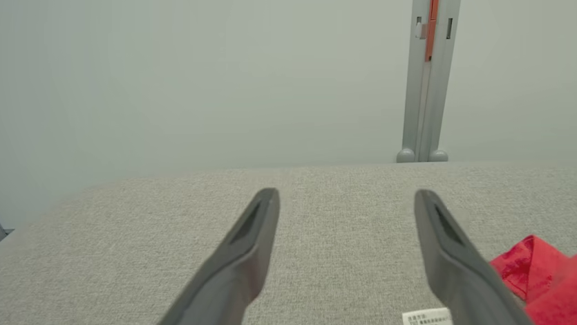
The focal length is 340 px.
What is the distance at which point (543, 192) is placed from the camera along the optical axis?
1.007 ft

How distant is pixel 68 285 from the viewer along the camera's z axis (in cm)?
27.9

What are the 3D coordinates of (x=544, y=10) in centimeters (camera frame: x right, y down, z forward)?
(45.1, -27.3, 54.7)

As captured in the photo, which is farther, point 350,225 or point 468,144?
point 468,144

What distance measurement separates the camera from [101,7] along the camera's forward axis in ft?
2.13

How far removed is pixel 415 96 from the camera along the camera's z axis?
66.2 cm

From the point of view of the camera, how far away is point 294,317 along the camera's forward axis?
0.22m

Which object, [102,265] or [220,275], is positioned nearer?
[220,275]

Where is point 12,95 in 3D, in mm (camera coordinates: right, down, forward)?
(-546, -133, 740)

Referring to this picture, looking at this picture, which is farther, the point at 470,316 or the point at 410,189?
the point at 410,189

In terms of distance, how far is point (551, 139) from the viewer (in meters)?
0.65

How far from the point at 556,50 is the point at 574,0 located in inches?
3.41

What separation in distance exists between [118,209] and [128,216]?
0.03m

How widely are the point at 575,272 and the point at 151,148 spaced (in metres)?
0.76

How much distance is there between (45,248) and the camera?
13.15 inches

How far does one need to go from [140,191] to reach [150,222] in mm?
77

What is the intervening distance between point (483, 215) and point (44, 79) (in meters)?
0.81

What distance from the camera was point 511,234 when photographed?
257 mm

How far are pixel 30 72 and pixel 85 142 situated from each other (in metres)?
0.16

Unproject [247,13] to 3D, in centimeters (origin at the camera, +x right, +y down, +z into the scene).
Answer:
(-6.9, -26.4, 62.8)

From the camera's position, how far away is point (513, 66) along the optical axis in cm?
59.8

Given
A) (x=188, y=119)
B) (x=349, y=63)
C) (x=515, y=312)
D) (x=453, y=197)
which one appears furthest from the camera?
(x=188, y=119)

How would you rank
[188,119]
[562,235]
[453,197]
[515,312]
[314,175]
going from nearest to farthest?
[515,312] → [562,235] → [453,197] → [314,175] → [188,119]
